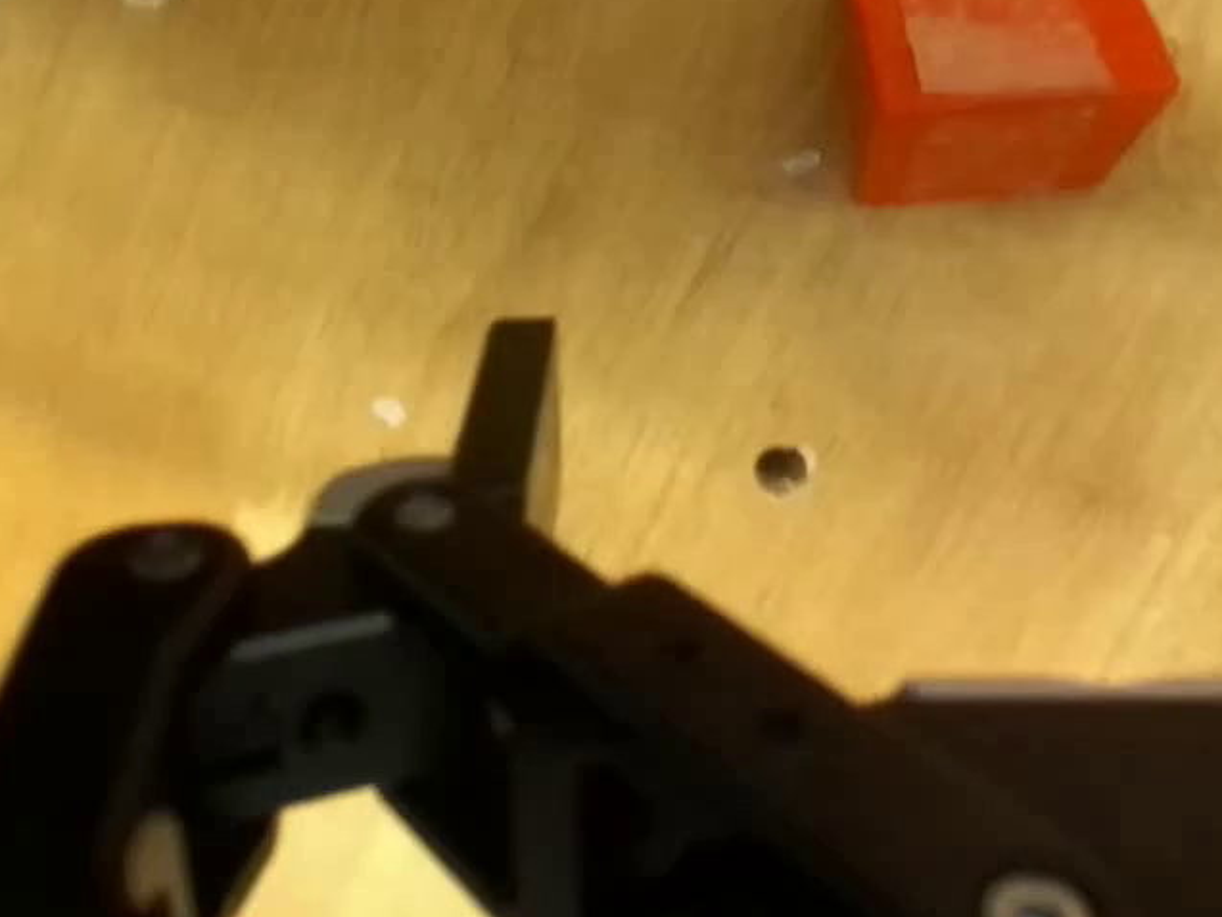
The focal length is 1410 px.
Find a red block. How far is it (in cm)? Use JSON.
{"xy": [1019, 77], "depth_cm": 18.3}
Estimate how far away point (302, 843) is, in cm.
26.9
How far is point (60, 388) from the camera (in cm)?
24.0
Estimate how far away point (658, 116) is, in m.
0.226
